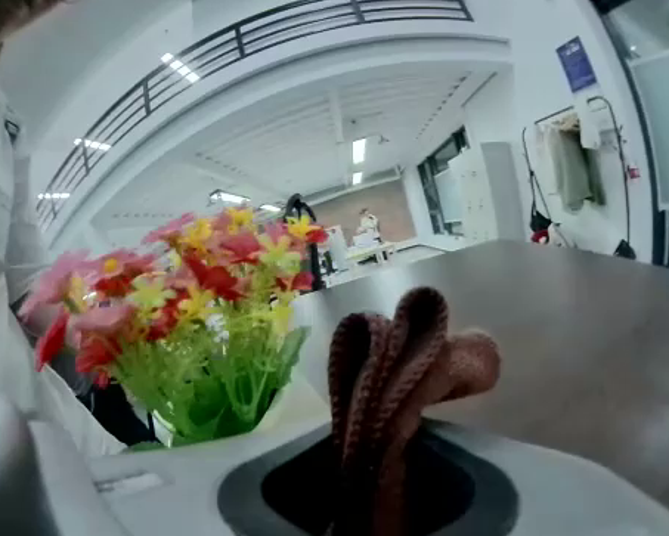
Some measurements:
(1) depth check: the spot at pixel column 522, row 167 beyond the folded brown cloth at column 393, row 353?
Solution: yes
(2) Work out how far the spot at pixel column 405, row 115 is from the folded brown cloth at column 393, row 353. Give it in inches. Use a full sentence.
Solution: The straight-line distance between the spot at pixel column 405, row 115 and the folded brown cloth at column 393, row 353 is 175.0 inches.
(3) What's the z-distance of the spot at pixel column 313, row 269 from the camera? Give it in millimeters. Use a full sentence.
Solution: Relative to the camera, the spot at pixel column 313, row 269 sits at a depth of 1006 millimeters.
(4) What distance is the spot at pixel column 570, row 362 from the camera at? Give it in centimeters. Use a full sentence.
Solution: The spot at pixel column 570, row 362 has a depth from the camera of 12.2 centimeters.
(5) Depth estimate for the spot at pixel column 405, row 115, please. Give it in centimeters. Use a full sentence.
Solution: The distance between the lens and the spot at pixel column 405, row 115 is 343.9 centimeters.
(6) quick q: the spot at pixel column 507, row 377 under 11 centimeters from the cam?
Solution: no
